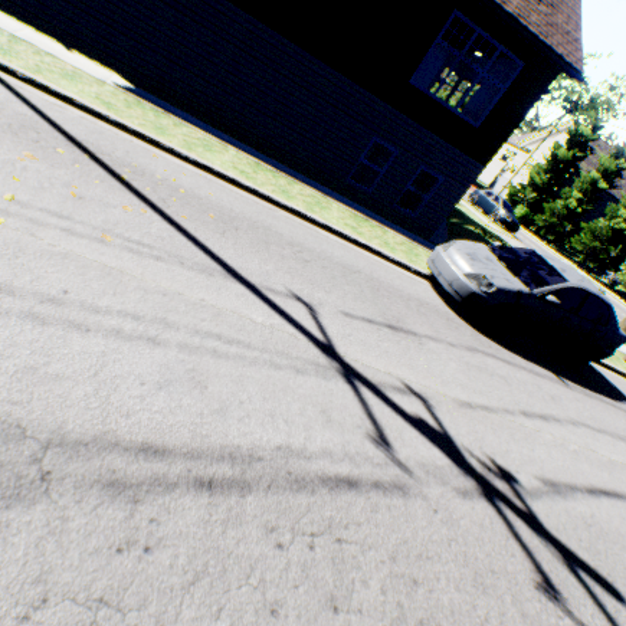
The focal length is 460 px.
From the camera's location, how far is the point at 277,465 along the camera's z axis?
3325 mm

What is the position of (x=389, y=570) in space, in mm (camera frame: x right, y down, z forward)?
(495, 1739, 3165)

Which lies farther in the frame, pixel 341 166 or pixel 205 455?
pixel 341 166

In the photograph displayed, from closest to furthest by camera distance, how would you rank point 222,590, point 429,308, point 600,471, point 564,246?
point 222,590 < point 600,471 < point 429,308 < point 564,246

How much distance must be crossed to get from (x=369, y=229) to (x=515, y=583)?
26.7 ft

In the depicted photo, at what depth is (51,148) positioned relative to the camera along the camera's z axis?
538 cm

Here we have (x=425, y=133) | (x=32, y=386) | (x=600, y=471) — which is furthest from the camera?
(x=425, y=133)

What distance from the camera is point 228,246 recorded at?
5984mm

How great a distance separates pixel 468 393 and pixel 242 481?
431 centimetres

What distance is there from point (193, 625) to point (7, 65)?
8.00 metres

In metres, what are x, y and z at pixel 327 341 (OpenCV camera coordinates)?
(0.14, 0.34, 5.38)

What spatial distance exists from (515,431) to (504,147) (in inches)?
2978

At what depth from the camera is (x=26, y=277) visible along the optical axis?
336cm

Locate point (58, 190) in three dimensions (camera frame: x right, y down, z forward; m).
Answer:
(-2.75, -1.32, 4.67)

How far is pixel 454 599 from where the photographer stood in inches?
131

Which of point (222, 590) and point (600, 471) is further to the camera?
point (600, 471)

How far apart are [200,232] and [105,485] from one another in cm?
399

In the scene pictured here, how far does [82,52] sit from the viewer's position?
11.9m

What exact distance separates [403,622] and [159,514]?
5.46ft

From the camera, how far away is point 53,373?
2.80 meters

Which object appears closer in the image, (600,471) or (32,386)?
(32,386)

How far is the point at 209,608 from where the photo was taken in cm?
226

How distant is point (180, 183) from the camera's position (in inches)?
272
